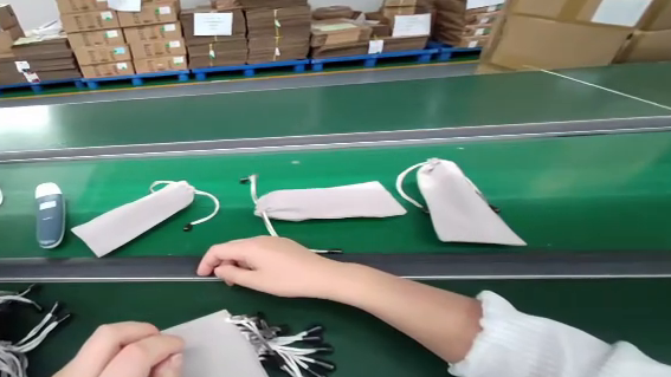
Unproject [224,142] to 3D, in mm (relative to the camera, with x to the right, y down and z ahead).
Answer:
(-235, -134, 814)

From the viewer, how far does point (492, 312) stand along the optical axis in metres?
0.337

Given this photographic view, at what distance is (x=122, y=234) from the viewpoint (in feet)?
1.384

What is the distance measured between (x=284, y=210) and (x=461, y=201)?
0.211 m

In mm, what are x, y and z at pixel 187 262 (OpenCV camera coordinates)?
(-166, 118, 418)

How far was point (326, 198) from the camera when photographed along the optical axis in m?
0.522

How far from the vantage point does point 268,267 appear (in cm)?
35.9

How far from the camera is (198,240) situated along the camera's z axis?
458 millimetres

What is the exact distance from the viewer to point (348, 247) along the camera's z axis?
481 mm

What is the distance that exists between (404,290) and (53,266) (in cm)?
37.5

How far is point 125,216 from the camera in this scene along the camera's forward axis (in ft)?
1.459

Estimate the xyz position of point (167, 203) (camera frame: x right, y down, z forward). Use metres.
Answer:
(-0.222, 0.032, 0.481)

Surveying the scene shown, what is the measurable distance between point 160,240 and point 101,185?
21.3 centimetres

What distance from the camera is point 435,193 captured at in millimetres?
562

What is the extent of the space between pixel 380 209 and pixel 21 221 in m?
0.510

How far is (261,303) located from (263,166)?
1.168 ft

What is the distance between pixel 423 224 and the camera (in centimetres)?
52.9
